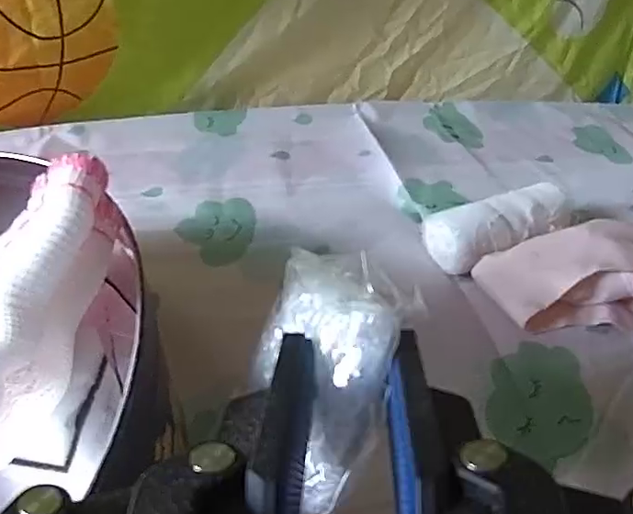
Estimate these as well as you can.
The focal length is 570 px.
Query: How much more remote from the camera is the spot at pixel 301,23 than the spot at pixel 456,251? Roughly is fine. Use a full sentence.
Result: The spot at pixel 301,23 is farther from the camera than the spot at pixel 456,251 by 0.14 m.
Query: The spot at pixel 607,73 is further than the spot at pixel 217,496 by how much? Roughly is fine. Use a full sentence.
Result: In this image, the spot at pixel 607,73 is behind the spot at pixel 217,496 by roughly 0.40 m.
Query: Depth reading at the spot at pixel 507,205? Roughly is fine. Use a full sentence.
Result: Seen from the camera, the spot at pixel 507,205 lies at a depth of 0.27 m.
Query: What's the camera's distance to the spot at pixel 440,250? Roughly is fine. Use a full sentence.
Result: Measured from the camera, the spot at pixel 440,250 is 0.27 m away.
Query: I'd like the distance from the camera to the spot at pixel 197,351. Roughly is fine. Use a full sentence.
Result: The camera is separated from the spot at pixel 197,351 by 0.23 m.
